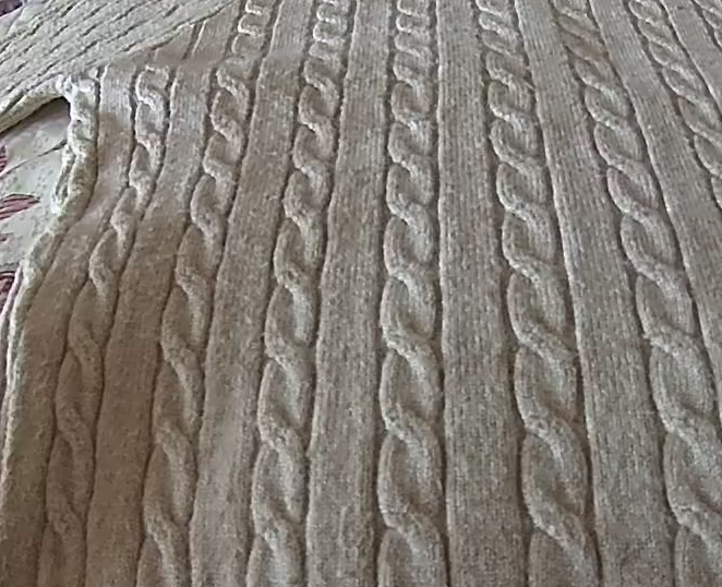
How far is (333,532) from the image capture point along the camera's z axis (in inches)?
4.45

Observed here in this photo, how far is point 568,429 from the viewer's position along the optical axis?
0.116 m

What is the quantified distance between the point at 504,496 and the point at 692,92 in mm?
138

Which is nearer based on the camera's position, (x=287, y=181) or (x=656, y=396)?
(x=656, y=396)

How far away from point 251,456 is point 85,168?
0.116 metres

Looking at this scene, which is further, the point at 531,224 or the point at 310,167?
the point at 310,167

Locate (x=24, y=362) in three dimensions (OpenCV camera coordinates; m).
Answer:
(-0.078, 0.011, 0.141)

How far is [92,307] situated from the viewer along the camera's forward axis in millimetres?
152

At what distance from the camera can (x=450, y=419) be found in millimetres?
121

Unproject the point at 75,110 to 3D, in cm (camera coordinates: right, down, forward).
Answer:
(-10.1, -6.8, 21.5)

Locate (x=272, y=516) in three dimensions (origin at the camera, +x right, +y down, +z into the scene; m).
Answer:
(-0.017, 0.040, 0.117)

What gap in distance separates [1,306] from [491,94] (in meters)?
0.152

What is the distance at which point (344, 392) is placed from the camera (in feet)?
0.426

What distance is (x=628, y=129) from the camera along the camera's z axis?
6.57 inches

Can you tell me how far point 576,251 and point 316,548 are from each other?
0.082 meters

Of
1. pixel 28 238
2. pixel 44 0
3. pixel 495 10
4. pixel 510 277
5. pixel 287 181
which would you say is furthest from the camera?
pixel 44 0

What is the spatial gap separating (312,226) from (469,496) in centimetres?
7.6

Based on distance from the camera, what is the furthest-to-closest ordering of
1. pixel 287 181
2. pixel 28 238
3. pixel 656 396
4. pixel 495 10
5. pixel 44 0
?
pixel 44 0, pixel 495 10, pixel 28 238, pixel 287 181, pixel 656 396

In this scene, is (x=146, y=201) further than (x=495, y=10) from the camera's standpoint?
No

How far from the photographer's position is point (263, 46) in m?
0.230

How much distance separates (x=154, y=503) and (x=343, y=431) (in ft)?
0.135

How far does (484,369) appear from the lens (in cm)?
12.7

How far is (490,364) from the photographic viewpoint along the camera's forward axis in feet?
0.416
